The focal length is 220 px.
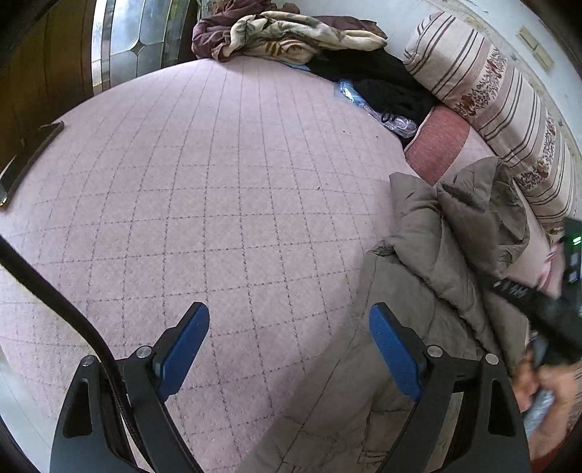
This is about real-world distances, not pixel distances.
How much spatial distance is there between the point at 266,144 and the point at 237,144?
4.1cm

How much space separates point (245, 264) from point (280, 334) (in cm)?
6.6

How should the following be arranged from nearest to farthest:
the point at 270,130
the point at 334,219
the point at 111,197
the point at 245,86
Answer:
1. the point at 111,197
2. the point at 334,219
3. the point at 270,130
4. the point at 245,86

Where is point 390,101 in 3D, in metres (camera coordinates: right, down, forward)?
(0.269, -0.378, 0.464)

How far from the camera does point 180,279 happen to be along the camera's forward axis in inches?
6.22

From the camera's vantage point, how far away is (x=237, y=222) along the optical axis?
0.204 metres

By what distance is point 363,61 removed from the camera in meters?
0.450

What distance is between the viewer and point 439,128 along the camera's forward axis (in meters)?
0.422

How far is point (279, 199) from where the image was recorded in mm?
237

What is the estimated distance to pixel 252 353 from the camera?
152 mm

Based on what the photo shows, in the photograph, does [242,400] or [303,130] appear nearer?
[242,400]

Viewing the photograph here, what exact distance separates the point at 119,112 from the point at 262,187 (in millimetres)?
259

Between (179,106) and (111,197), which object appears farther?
(179,106)

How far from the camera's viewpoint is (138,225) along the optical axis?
0.163 metres

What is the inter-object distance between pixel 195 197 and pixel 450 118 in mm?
627

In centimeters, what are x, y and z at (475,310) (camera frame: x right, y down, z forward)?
(24.1, 8.7, 20.5)

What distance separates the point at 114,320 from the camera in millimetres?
121

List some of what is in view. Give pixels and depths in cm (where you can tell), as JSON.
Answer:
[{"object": "clear plastic wrapper", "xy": [400, 126]}, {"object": "patterned blanket", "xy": [286, 32]}, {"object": "jacket", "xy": [429, 261], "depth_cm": 21.3}, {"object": "bare bed cover", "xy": [218, 204], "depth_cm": 20.5}]
